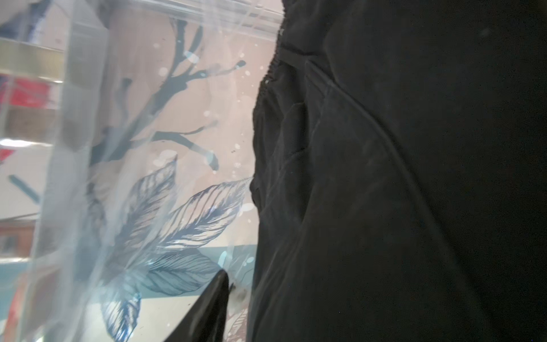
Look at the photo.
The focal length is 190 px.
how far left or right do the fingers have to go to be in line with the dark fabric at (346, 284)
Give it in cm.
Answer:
2.6 cm to the right
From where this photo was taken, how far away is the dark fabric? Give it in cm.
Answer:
Approx. 7.0 cm
